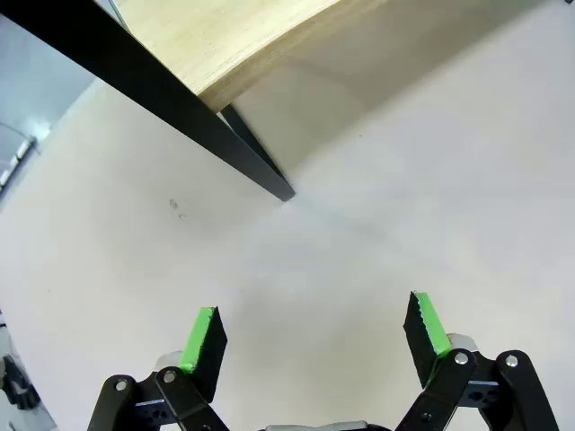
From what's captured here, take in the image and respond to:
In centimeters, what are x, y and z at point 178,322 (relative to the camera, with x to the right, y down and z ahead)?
(-9.0, 8.5, 25.0)

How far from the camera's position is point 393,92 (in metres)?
0.24

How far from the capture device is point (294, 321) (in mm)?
235

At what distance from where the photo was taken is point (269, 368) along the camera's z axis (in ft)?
0.77

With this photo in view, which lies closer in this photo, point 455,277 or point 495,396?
point 495,396

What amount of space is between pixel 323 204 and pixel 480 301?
0.471 feet

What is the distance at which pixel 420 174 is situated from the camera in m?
0.23

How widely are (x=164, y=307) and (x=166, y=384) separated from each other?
0.596 ft

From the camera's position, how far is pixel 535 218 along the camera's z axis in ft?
0.69

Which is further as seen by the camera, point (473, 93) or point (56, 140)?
point (56, 140)

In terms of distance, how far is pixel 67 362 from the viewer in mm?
266

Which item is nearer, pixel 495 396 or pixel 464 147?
pixel 495 396

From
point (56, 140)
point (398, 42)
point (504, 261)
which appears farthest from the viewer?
point (56, 140)

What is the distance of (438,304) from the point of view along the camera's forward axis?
0.22 m

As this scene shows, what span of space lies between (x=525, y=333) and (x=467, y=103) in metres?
0.20

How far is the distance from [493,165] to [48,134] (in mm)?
456

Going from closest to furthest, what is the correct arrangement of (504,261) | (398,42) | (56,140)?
1. (504,261)
2. (398,42)
3. (56,140)

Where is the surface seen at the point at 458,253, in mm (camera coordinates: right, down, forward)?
(128, 25, 220)

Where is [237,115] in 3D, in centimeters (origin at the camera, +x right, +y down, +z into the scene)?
(-4.1, -8.7, 25.9)

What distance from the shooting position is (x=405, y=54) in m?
0.24

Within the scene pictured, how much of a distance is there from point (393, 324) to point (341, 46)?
0.23m

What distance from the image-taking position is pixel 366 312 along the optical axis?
0.746ft

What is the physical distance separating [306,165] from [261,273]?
89 millimetres
